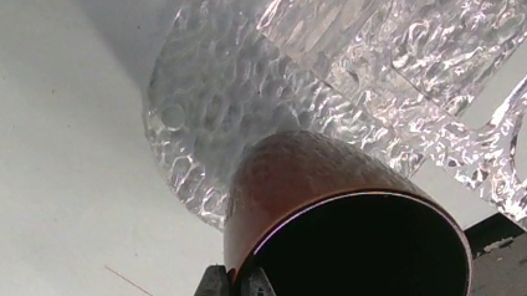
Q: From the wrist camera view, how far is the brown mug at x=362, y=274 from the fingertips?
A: 1.9 inches
